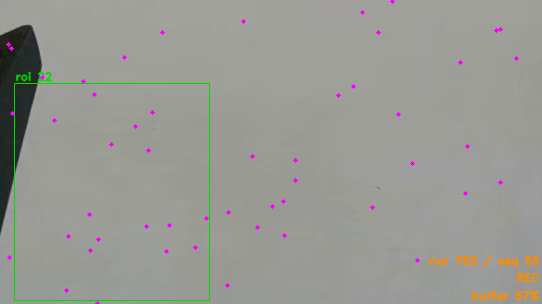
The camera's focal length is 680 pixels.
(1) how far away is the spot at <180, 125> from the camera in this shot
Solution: 46.0 cm.
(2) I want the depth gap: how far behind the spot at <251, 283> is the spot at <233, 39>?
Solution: 14.8 cm.
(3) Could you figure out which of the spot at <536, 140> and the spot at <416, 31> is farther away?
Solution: The spot at <416, 31>.
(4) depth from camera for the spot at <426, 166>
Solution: 43.6 cm.
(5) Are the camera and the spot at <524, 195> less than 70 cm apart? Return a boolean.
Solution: True
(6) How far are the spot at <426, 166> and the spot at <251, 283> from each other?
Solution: 13.9 cm.
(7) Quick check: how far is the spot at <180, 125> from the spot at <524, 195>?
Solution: 22.3 cm.
